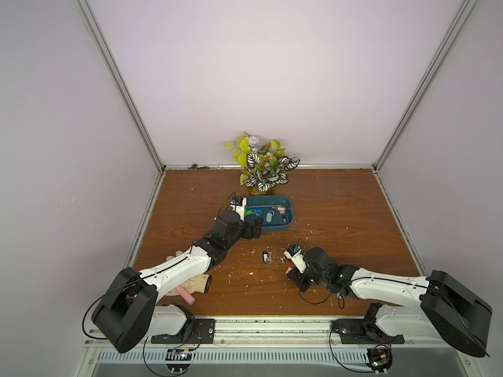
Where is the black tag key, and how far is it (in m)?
(266, 257), 0.913 m
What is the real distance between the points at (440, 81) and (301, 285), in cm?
92.8
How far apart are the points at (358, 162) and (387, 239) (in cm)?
47.3
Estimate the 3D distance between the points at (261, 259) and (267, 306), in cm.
17.0
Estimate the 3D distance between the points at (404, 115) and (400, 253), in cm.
59.3
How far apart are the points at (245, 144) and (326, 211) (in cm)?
48.3
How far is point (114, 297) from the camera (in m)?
0.437
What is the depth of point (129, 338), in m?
0.419
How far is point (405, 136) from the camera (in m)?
1.057
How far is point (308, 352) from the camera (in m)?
0.720
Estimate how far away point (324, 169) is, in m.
1.254
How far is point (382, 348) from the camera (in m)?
0.712
